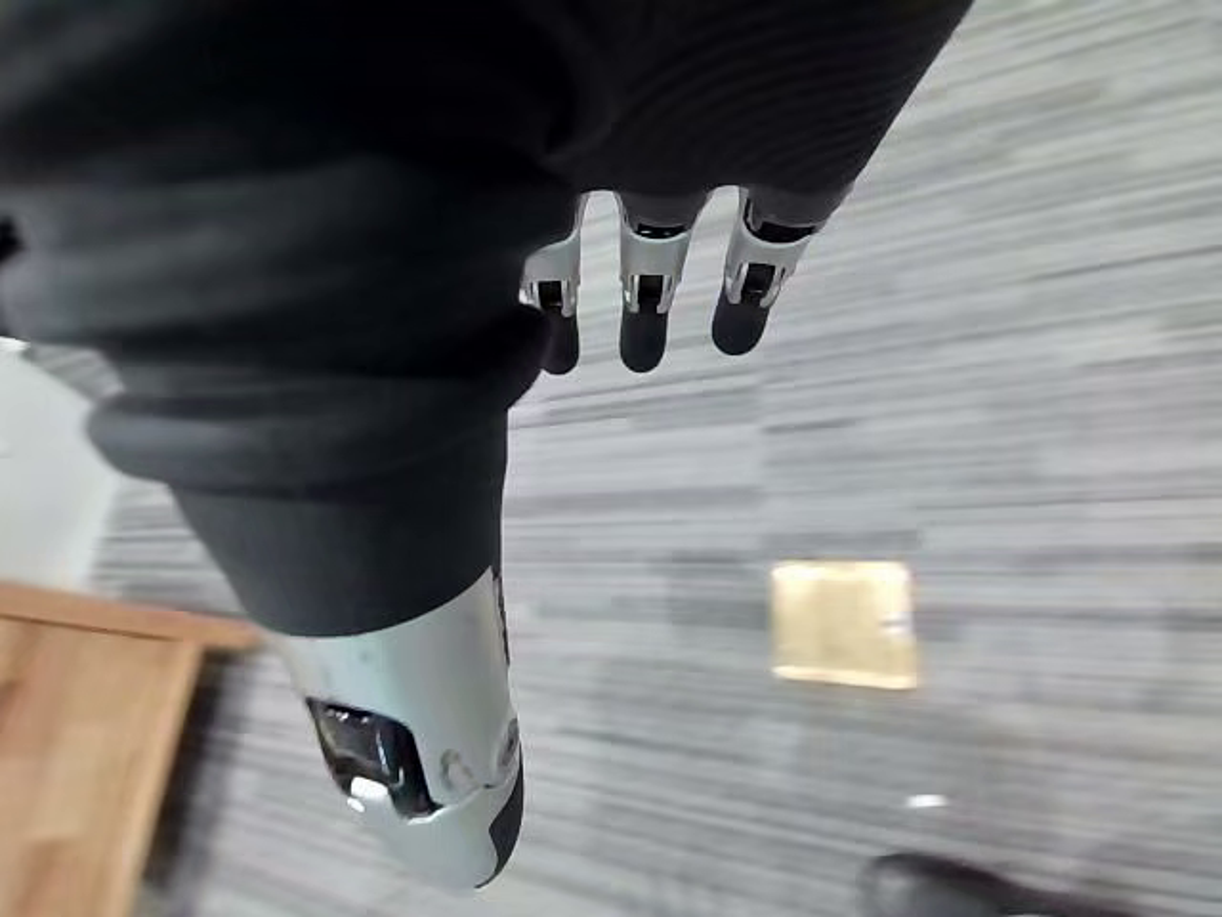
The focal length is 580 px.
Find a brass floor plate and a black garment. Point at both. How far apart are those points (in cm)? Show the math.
Brass floor plate: pixel (842, 612), depth: about 53.3 cm
Black garment: pixel (281, 205), depth: about 4.1 cm
Difference across the image: about 28.7 cm
Depth difference = 53.3 - 4.1 = 49.2 cm
Straight-line distance = sqrt(difference across the image^2 + depth difference^2) = sqrt(28.7^2 + 49.2^2) = 57.0 cm
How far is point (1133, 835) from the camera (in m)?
0.404
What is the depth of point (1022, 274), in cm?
58.9
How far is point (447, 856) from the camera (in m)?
0.083
